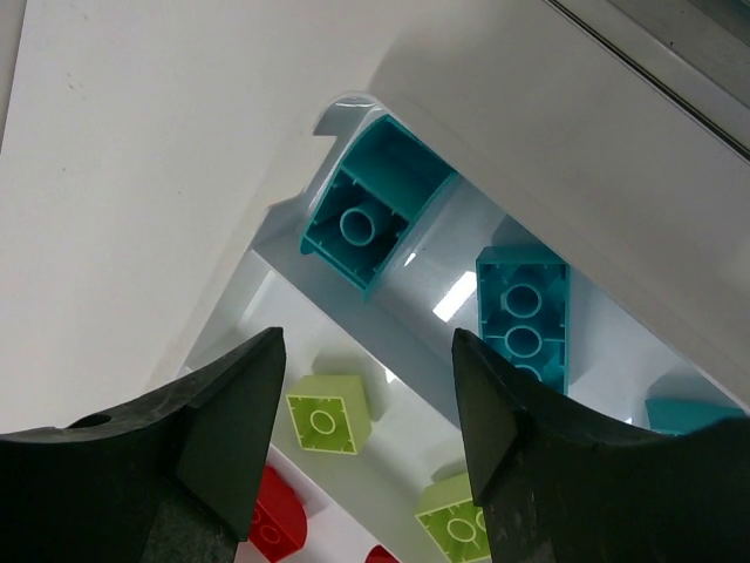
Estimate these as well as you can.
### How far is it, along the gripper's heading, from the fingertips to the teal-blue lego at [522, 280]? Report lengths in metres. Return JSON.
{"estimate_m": 0.02}

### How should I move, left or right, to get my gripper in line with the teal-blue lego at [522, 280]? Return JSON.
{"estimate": "right"}

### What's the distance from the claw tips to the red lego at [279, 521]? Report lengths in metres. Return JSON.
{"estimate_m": 0.16}

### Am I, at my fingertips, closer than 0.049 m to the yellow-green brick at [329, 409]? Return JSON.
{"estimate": false}

